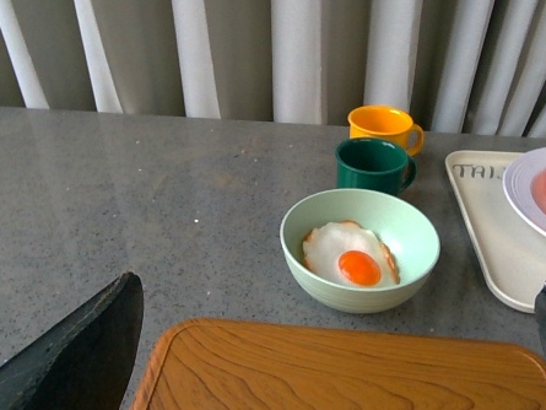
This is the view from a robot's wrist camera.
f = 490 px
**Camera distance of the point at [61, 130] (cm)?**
Approximately 70.1 centimeters

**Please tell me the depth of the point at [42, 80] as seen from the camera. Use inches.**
Approximately 28.4 inches

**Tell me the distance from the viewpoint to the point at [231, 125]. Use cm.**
Approximately 70.9 centimeters

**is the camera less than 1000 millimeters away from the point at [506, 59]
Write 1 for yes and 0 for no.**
1

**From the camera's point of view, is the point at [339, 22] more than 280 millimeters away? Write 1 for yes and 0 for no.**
1

